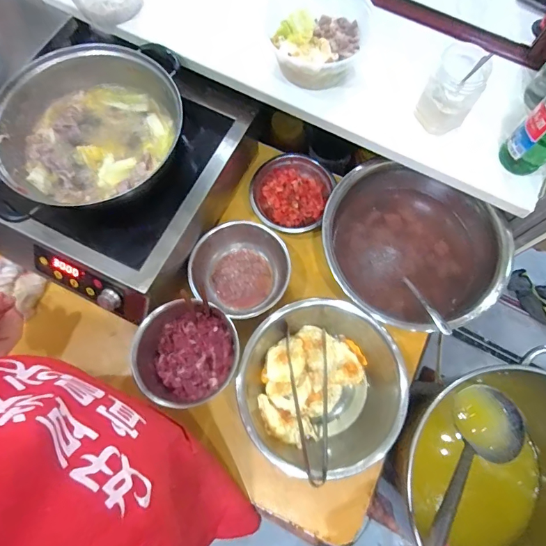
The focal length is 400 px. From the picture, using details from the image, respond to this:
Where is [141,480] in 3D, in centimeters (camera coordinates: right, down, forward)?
(-10.9, 17.2, 34.7)

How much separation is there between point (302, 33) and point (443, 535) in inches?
27.89

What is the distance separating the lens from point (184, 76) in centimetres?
64.7

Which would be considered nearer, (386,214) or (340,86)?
(340,86)

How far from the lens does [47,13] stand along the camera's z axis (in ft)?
2.40

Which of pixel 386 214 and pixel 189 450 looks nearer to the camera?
pixel 189 450

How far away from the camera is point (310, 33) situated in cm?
57.5

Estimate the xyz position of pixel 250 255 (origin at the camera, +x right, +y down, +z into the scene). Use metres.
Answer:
(-0.041, -0.034, 0.743)

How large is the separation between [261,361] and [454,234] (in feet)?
1.35

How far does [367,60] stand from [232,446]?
2.162 ft

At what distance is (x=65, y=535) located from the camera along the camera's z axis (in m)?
0.26

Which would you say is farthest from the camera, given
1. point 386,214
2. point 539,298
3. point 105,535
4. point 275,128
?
point 539,298

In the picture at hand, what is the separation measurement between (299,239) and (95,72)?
1.468 ft

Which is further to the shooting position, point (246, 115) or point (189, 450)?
point (246, 115)

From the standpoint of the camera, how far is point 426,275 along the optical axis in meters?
0.72

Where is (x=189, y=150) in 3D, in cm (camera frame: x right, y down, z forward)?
(-14.3, -21.3, 69.0)

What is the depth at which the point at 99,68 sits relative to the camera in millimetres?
643

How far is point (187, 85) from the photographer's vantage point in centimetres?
65.6

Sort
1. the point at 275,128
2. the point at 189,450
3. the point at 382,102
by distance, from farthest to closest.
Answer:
the point at 275,128, the point at 382,102, the point at 189,450

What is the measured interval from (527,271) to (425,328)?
107.3cm

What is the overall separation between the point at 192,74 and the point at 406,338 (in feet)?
1.95

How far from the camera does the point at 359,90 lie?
634 mm

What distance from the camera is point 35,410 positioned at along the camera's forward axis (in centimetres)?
30.0
